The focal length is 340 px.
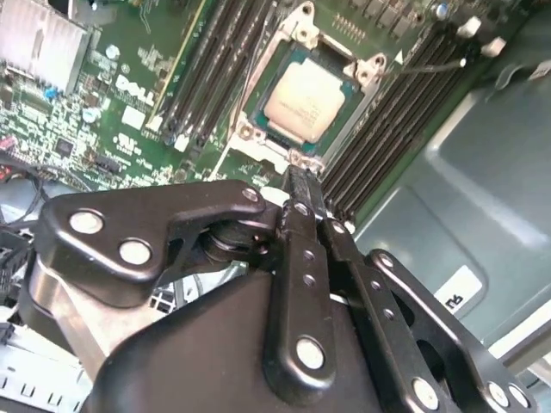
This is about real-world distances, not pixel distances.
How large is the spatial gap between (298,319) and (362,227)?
219 millimetres

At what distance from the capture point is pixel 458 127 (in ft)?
0.762

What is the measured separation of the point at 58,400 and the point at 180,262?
0.763ft

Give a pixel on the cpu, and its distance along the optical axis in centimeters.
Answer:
[303, 101], 22.6 centimeters

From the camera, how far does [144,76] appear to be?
0.226 m

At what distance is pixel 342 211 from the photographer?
26.5 cm

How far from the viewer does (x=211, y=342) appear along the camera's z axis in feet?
0.201

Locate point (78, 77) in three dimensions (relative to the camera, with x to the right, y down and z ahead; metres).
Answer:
(-0.131, -0.085, 0.226)

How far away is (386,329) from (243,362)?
1.39 inches

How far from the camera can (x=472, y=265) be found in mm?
166

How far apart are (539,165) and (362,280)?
5.11 inches

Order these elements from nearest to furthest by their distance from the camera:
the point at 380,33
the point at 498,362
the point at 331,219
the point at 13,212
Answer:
the point at 498,362 < the point at 331,219 < the point at 380,33 < the point at 13,212

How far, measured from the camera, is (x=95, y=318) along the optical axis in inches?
2.42

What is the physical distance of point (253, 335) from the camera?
67 mm

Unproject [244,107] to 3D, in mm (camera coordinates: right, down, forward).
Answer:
(-20, -67, 234)

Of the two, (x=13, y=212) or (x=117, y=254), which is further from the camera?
(x=13, y=212)

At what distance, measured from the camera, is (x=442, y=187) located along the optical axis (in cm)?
21.3

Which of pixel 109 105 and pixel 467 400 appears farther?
pixel 109 105
